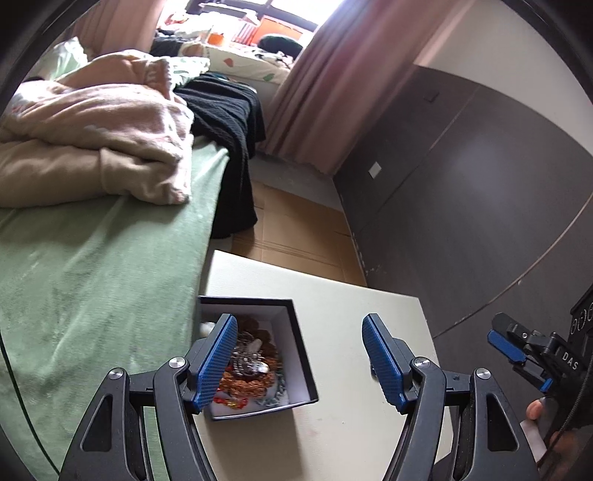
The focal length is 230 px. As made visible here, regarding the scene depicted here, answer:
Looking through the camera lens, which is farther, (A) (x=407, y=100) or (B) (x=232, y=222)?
(A) (x=407, y=100)

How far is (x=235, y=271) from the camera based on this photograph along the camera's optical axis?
0.303m

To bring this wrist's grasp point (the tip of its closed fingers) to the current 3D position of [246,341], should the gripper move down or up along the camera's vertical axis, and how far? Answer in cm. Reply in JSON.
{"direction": "down", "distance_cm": 5.5}

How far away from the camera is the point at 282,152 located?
4.813ft

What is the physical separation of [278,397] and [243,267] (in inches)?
7.06

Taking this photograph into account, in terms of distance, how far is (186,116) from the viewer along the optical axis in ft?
1.246

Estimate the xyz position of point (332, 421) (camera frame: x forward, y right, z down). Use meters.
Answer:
(0.226, 0.042, 0.203)

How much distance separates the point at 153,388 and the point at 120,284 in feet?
0.721

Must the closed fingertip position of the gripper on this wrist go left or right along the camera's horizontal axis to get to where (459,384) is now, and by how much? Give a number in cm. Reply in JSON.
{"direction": "right", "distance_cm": 6.3}

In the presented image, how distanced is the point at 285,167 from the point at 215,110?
104.6cm

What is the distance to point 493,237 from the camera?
0.563 meters

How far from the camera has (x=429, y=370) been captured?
6.9 centimetres

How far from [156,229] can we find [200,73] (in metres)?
1.126

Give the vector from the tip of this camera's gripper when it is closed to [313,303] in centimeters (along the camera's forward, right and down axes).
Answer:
(20.3, 2.3, 3.4)

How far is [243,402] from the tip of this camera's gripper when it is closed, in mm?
139

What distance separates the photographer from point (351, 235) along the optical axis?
4.448 feet

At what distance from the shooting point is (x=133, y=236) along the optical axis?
254 mm

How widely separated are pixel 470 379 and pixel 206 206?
1.342 feet

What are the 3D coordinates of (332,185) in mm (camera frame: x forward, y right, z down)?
(1658, 261, -543)

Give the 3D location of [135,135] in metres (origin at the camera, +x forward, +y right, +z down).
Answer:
(0.254, -0.257, -0.193)

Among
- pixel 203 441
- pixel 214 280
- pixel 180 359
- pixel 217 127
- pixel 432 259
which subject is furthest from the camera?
pixel 432 259

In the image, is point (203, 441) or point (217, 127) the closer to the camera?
point (203, 441)

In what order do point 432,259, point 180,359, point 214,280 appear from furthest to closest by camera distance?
point 432,259 > point 214,280 > point 180,359

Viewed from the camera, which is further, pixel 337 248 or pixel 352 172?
pixel 352 172

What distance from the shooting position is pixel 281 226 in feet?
3.658

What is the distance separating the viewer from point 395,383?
7.1 centimetres

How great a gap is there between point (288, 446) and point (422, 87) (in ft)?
5.350
